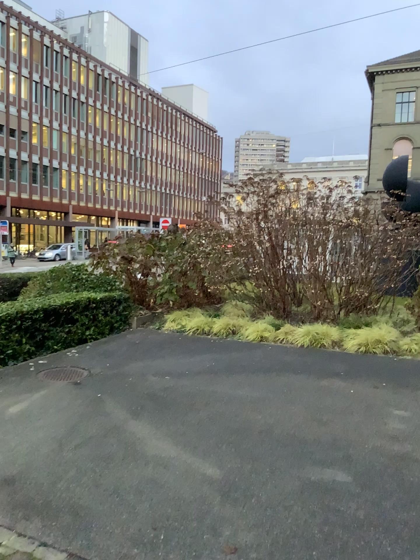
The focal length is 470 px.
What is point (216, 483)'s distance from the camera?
124 inches

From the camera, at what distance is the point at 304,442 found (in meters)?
3.85

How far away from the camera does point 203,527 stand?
2.65 m

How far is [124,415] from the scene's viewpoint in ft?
14.5

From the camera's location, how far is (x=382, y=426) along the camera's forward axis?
420 centimetres

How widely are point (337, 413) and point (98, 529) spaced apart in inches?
104

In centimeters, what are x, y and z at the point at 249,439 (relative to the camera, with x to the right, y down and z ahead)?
(34, 139, 389)

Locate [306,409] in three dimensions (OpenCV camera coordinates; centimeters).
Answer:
(96, 134, 461)

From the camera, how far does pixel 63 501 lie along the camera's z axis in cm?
290

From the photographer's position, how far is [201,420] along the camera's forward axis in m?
4.33

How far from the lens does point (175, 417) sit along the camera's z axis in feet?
14.4

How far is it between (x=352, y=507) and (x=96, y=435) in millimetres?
2125

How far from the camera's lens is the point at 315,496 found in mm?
3004

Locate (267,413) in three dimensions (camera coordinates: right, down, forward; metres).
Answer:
(0.56, 1.35, 4.50)
